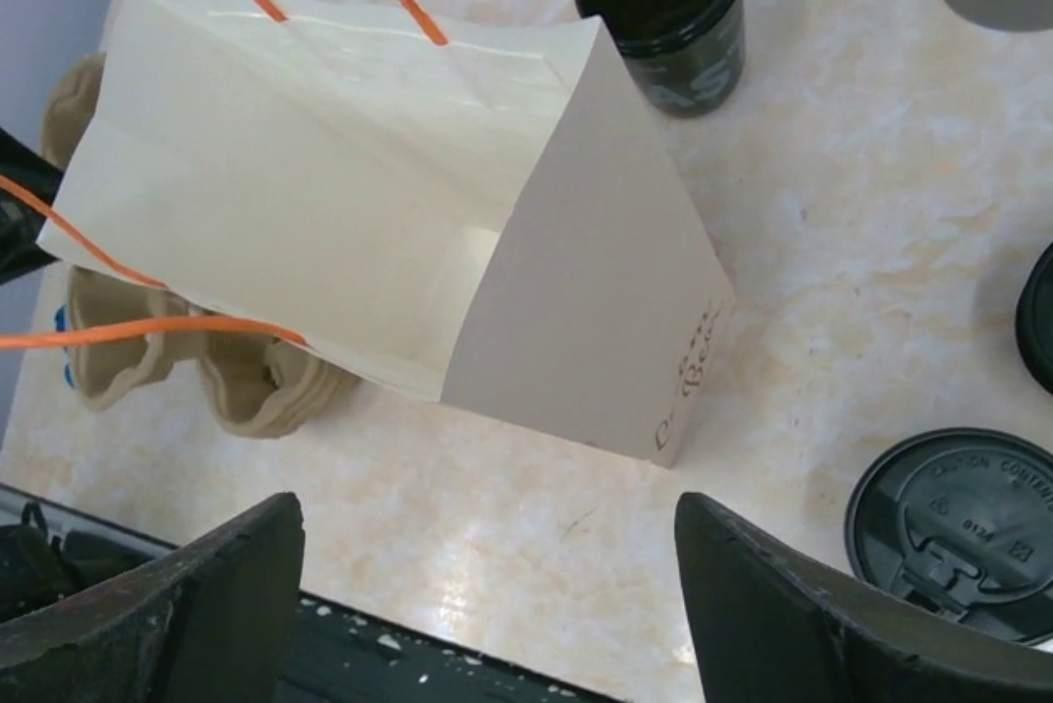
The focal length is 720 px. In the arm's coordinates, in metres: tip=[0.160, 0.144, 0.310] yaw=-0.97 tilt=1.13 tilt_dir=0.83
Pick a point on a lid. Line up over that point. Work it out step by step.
Lid: pixel (977, 535)
Spot straight below the gripper: (723, 541)
Error right in the image: about 0.113 m
Error up in the image: about -0.001 m
Image right, in the arm's axes = (cos(yaw), sin(yaw)) = (cos(-0.97), sin(-0.97)) = (0.565, -0.825)
Image up, in the arm's axes = (-sin(yaw), cos(yaw)) = (0.825, 0.565)
Move = error right * image right + error up * image up = 0.113 * (0.565, -0.825) + (-0.001) * (0.825, 0.565) = (0.063, -0.094) m
New position = tip + move = (0.160, 0.144) + (0.063, -0.094) = (0.223, 0.050) m
Length of the move = sqrt(0.063^2 + (-0.094)^2) = 0.113 m
Already lined up (within 0.02 m)? 0.113 >= 0.02, so no
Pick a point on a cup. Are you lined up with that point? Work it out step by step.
Cup: pixel (676, 37)
Spot straight below the gripper: (723, 541)
Error right in the image: about 0.010 m, ignoring height (the point only appears left of the landing spot because of the viewpoint)
Error up in the image: about 0.249 m
Image right, in the arm's axes = (cos(yaw), sin(yaw)) = (cos(-0.97), sin(-0.97)) = (0.565, -0.825)
Image up, in the arm's axes = (-sin(yaw), cos(yaw)) = (0.825, 0.565)
Move = error right * image right + error up * image up = 0.010 * (0.565, -0.825) + 0.249 * (0.825, 0.565) = (0.211, 0.132) m
New position = tip + move = (0.160, 0.144) + (0.211, 0.132) = (0.371, 0.276) m
Length of the move = sqrt(0.211^2 + 0.132^2) = 0.249 m
Lined up (within 0.02 m)? 0.249 >= 0.02, so no
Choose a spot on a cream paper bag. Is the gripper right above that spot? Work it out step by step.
Cream paper bag: pixel (396, 192)
Spot straight below the gripper: (723, 541)
Error right in the image: about -0.167 m
Error up in the image: about 0.209 m
Image right, in the arm's axes = (cos(yaw), sin(yaw)) = (cos(-0.97), sin(-0.97)) = (0.565, -0.825)
Image up, in the arm's axes = (-sin(yaw), cos(yaw)) = (0.825, 0.565)
Move = error right * image right + error up * image up = -0.167 * (0.565, -0.825) + 0.209 * (0.825, 0.565) = (0.078, 0.256) m
New position = tip + move = (0.160, 0.144) + (0.078, 0.256) = (0.238, 0.400) m
Length of the move = sqrt(0.078^2 + 0.256^2) = 0.268 m
Lined up (within 0.02 m)? 0.268 >= 0.02, so no
